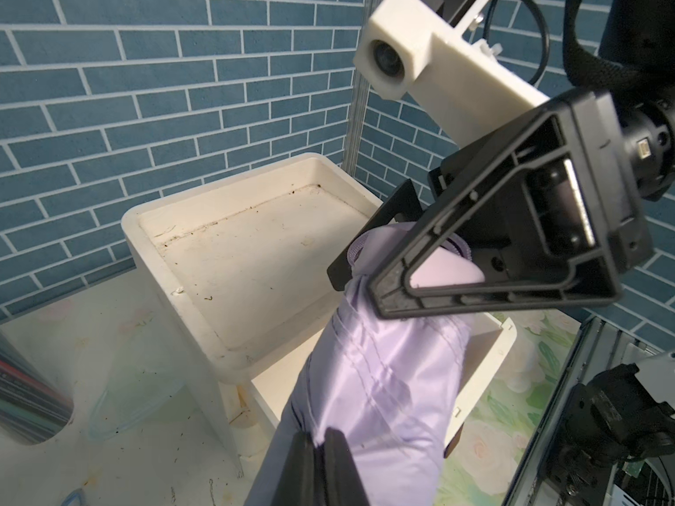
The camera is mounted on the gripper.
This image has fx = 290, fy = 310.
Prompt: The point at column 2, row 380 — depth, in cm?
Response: 28.4 cm

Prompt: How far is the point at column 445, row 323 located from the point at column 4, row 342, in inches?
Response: 17.3 in

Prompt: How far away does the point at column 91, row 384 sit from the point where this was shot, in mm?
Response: 408 mm

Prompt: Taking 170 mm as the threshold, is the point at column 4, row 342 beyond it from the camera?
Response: yes

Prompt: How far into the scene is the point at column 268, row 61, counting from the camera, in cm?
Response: 61.4 cm

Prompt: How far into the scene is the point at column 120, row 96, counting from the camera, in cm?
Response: 46.0 cm

